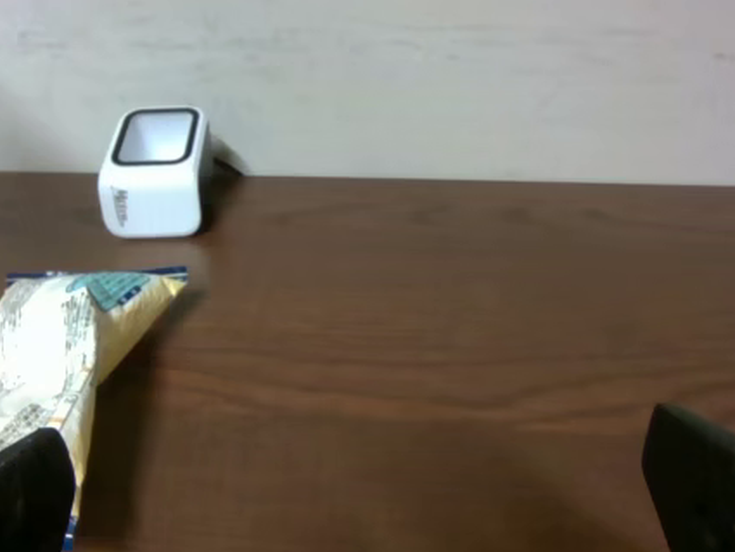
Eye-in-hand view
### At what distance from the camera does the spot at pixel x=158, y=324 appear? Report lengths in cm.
39.0

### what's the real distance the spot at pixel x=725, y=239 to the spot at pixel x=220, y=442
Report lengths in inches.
17.6

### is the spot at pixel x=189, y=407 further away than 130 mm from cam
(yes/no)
yes

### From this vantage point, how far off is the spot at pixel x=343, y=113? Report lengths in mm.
562

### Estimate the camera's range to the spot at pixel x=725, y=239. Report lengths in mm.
490

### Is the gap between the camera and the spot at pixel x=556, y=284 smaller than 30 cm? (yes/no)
no

